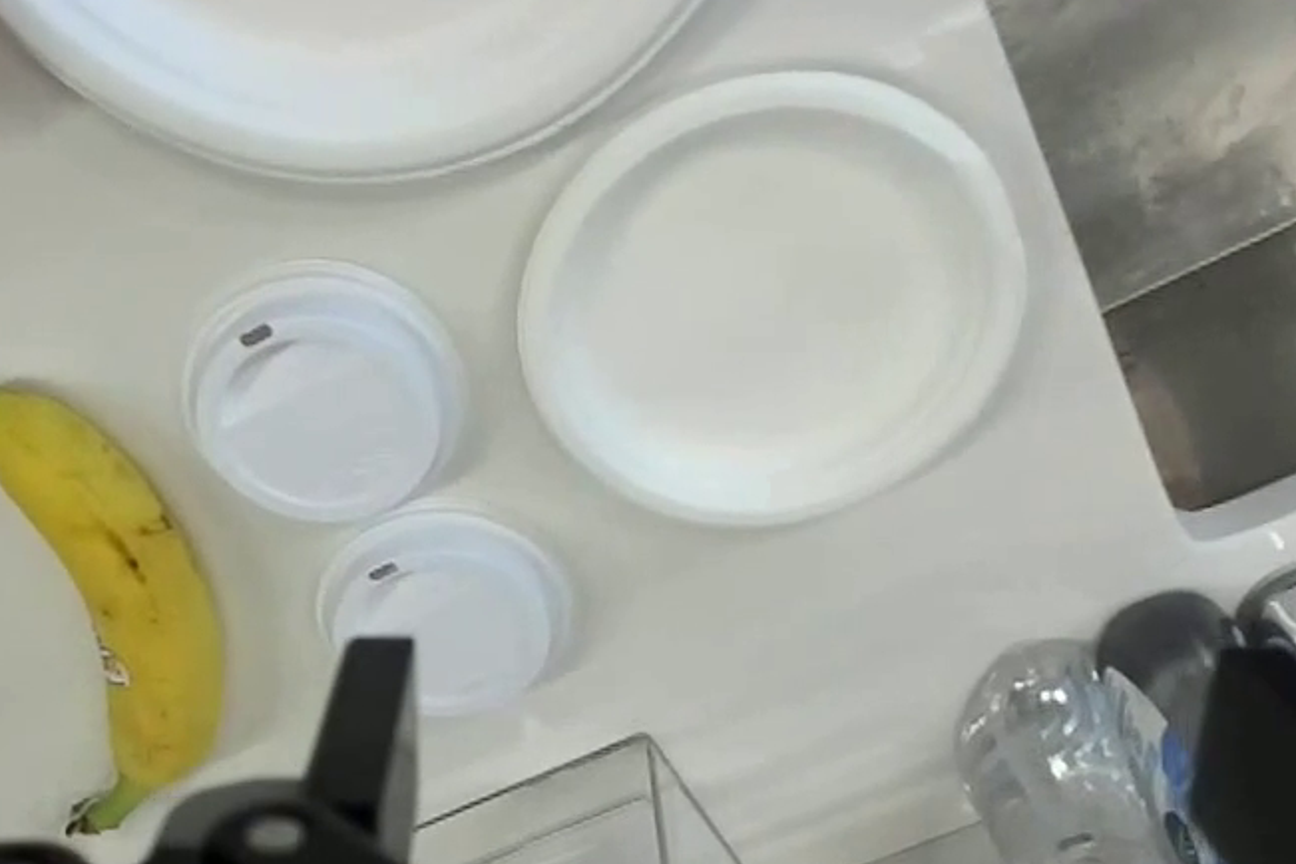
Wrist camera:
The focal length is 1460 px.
Prompt: What would you say the width of the smaller white plate at <775, 297> is? Answer in mm. A rough figure will do. Leave out the unit.
Response: 149

Prompt: Please report the distance between the lens and the large white plate at <361, 12>. Answer in mm. A rough figure will do. Leave out the unit.
Response: 390

Prompt: Estimate the real-world distance between the large white plate at <361, 12> and the yellow banana at <122, 580>. Answer in mm. A rough figure will do. Leave out the unit.
Response: 192

